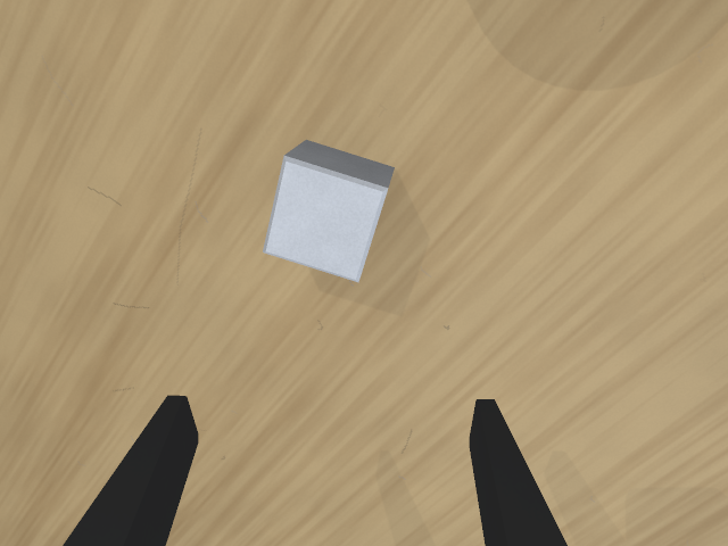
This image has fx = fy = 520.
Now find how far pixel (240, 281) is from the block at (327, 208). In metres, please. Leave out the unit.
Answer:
0.070
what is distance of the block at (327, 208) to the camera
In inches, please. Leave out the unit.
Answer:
6.5
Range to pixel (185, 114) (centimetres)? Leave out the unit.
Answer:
19.2
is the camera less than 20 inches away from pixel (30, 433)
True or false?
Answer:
True
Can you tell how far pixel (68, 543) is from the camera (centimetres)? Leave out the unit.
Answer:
9.0
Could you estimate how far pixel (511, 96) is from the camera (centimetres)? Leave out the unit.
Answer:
17.7
